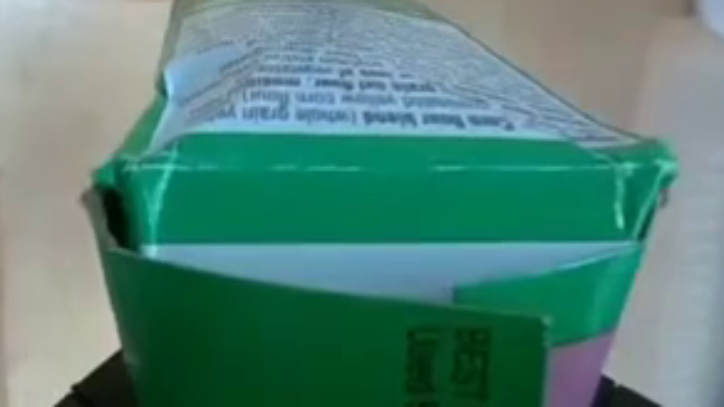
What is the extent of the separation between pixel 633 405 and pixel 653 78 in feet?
0.59

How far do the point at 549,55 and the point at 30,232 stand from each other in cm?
14.9

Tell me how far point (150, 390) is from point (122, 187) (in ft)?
0.05

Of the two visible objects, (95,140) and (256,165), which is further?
(95,140)

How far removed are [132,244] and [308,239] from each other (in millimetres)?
13

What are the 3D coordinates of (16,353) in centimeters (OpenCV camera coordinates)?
(-9.7, 4.2, 21.6)

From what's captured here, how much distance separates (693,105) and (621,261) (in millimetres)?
197

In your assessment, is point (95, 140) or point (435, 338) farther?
point (95, 140)

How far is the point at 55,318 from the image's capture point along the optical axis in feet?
0.71

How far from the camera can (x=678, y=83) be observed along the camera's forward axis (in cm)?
23.8

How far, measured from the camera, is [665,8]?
0.760 feet

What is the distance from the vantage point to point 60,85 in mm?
200

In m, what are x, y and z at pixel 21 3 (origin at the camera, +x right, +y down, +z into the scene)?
(-0.086, -0.050, 0.192)

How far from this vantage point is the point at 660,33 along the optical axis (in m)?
0.23

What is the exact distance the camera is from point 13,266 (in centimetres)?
20.9

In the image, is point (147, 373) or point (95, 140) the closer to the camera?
point (147, 373)

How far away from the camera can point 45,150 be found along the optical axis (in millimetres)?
203

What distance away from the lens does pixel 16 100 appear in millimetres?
198

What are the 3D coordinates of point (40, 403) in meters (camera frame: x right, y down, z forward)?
(-0.092, 0.057, 0.221)

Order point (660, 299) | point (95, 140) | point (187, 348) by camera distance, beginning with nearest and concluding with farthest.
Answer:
1. point (187, 348)
2. point (95, 140)
3. point (660, 299)

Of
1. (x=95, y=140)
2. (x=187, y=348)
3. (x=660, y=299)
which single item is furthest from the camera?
(x=660, y=299)

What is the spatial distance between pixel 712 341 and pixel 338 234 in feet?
0.78

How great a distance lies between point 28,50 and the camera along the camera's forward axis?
0.20m
